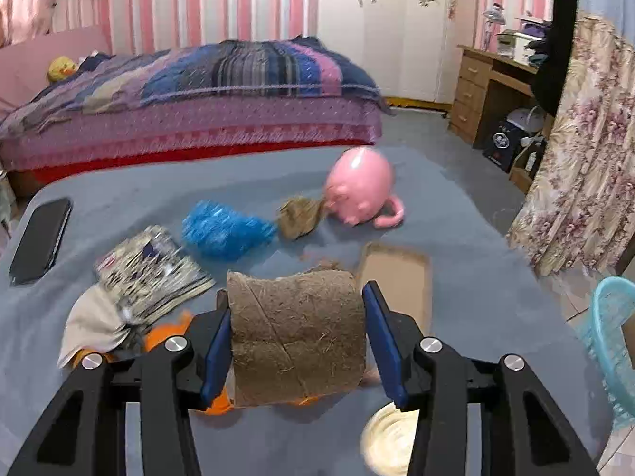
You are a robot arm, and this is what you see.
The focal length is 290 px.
Going by the picture, should the printed booklet be shifted left or right to make it more off-centre? Answer: Left.
Listing them right to left as the camera sees them, which should I name first, the cream round lid or the blue plastic wad? Answer: The cream round lid.
Would cropping away the left half of the photo leave the printed booklet in it? Answer: No.
Starting at the pink pig mug in the picture, which direction, left or right, leads horizontally to the blue plastic wad? Answer: Left.
